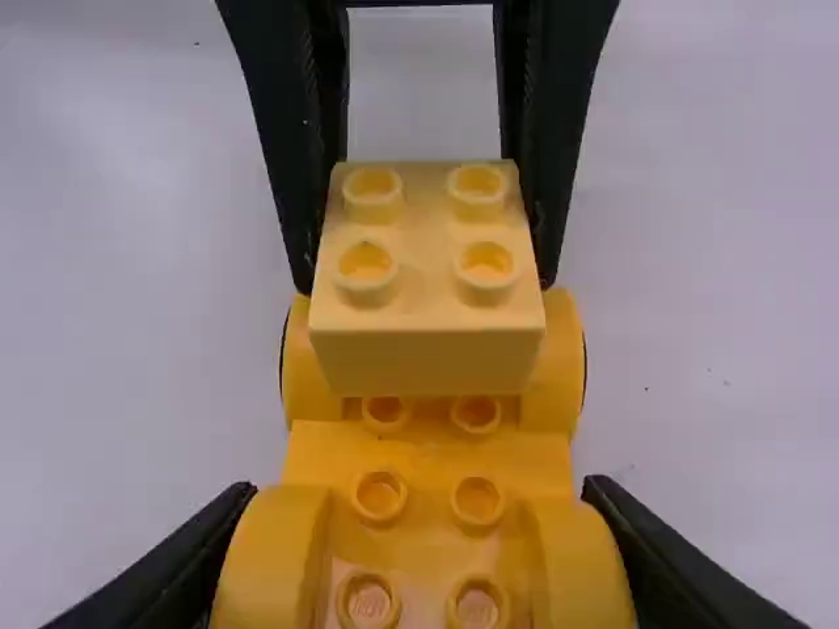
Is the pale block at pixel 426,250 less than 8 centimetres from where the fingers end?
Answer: Yes
